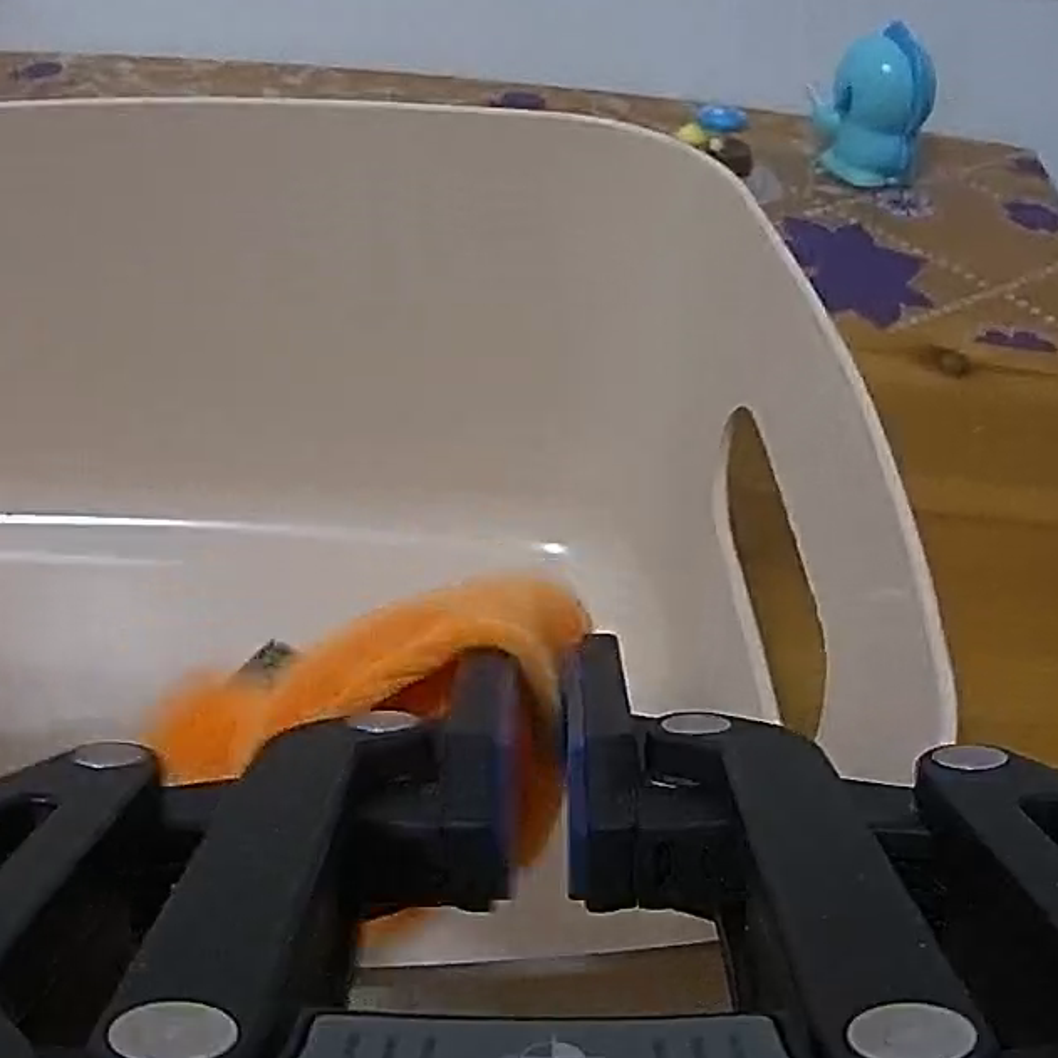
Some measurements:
Does the blue figurine measure more than 0.097 m in width?
no

Must the blue figurine go left or right to be in the horizontal centre of the picture?
left

